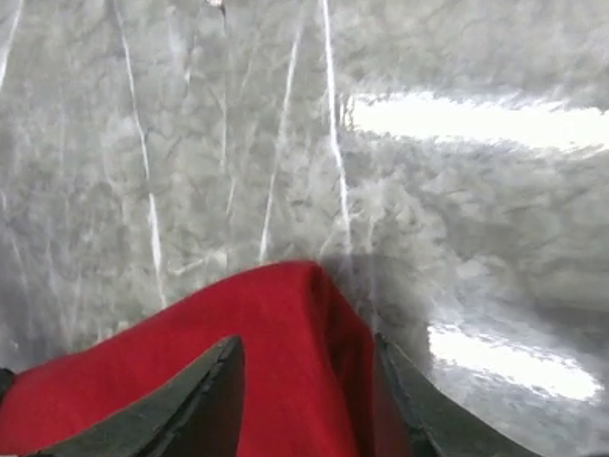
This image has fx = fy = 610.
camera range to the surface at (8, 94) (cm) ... 32
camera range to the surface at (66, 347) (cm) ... 32
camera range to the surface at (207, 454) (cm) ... 10
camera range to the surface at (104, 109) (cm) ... 27
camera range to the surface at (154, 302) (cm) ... 27
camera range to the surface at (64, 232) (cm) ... 30
